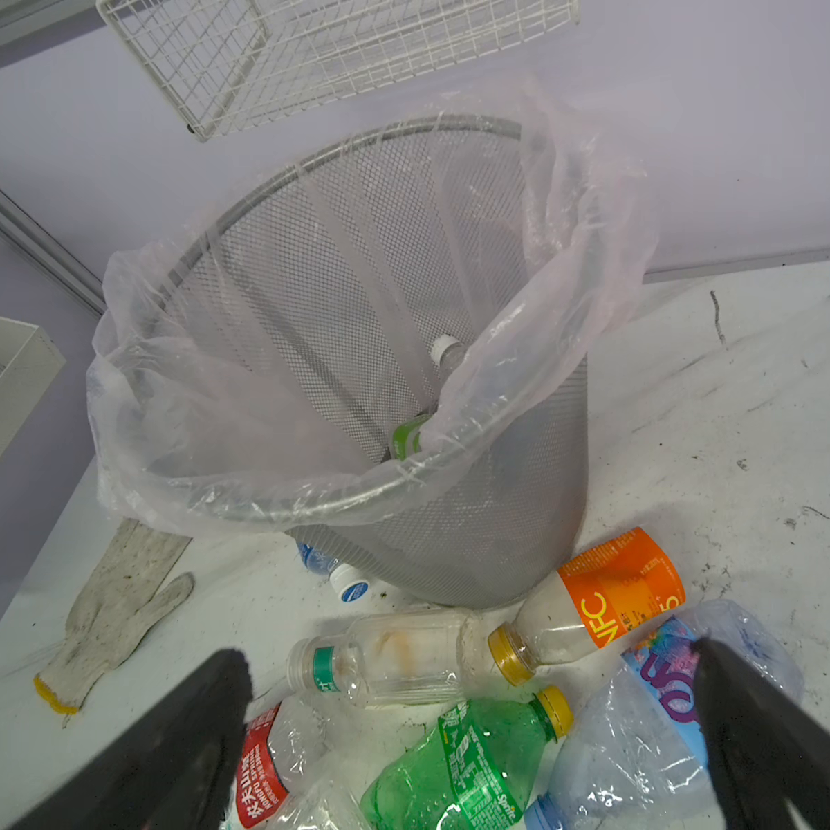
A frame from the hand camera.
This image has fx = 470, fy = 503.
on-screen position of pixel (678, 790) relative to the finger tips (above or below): Below.
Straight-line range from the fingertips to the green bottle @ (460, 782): 27.6 centimetres.
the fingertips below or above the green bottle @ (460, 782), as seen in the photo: Above.
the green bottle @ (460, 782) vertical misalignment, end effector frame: 25.5 centimetres down.
